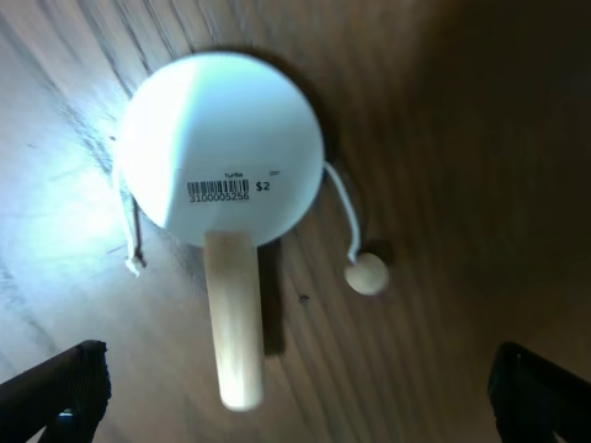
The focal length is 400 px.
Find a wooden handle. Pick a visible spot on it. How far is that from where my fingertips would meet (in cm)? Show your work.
Where the fingertips would meet: pixel (288, 363), depth ≈ 9.5 cm
Wooden handle: pixel (232, 254), depth ≈ 10.9 cm
Forward = object depth − fingertip depth = 10.9 − 9.5 = 1.4 cm
Right of the fingertips ≈ -1.6 cm
Down from the fingertips ≈ -2.5 cm
Total distance = √(forward² + right² + down²) = √(1.4² + (-1.6)² + (-2.5)²) = 3.3 cm
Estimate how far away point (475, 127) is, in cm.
10.8
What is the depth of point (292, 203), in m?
0.107
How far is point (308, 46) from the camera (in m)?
0.098
